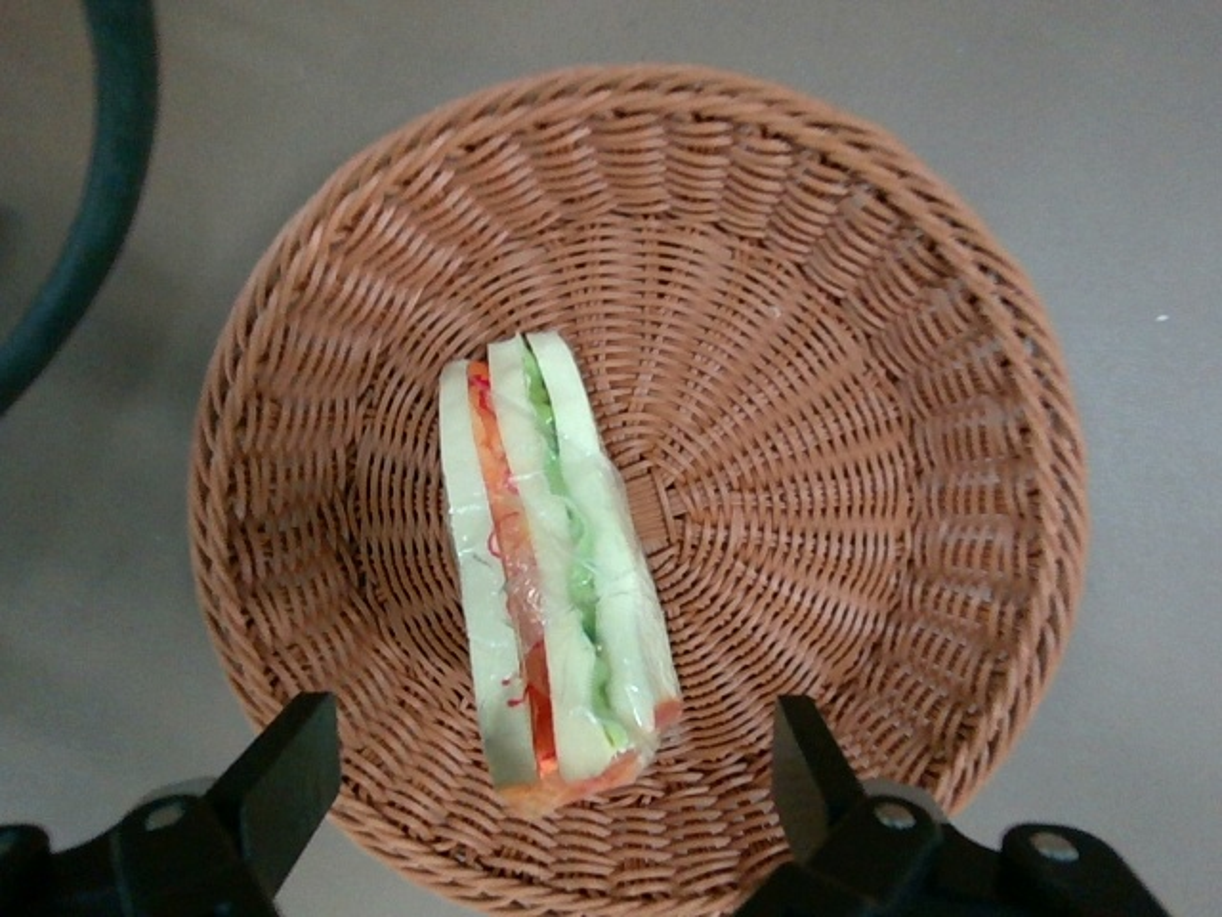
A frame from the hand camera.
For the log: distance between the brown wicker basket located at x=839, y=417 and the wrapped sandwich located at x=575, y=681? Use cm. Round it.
~14 cm
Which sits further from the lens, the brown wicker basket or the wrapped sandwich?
the brown wicker basket
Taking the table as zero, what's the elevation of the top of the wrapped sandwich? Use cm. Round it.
~12 cm
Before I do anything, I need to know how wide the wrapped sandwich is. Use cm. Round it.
~5 cm
